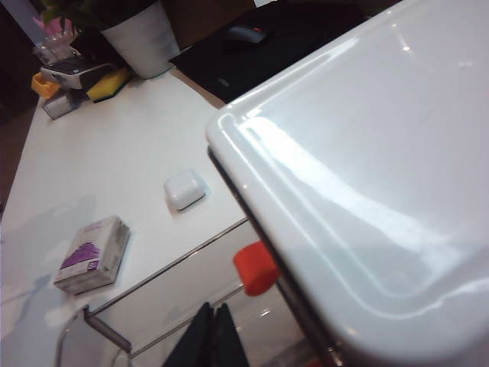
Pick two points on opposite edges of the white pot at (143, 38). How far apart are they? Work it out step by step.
Real size ~ 13.0 cm
Edge pixels: (123, 57), (171, 30)
Size in pixels = sqrt((171 - 123)**2 + (57 - 30)**2) = 55 px
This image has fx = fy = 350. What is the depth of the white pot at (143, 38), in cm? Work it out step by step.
Depth = focal length * real size / size in pixels = 350 * 13.0 / 55 = 82.7 cm
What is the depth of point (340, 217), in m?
0.088
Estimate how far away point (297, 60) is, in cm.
54.0
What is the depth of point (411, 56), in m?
0.130
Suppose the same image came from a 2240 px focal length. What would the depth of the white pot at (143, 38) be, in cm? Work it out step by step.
Depth = focal length * real size / size in pixels = 2240 * 13.0 / 55 = 529.5 cm
